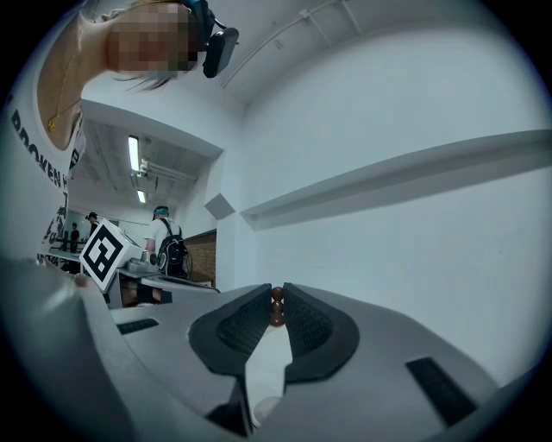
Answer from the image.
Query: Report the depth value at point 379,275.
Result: roughly 506 mm
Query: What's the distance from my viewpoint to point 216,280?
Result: roughly 1146 mm
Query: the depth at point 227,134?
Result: roughly 1255 mm
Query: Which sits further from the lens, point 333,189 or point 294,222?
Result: point 294,222
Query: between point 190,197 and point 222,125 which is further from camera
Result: point 190,197
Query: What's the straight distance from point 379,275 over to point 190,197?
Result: roughly 3881 mm
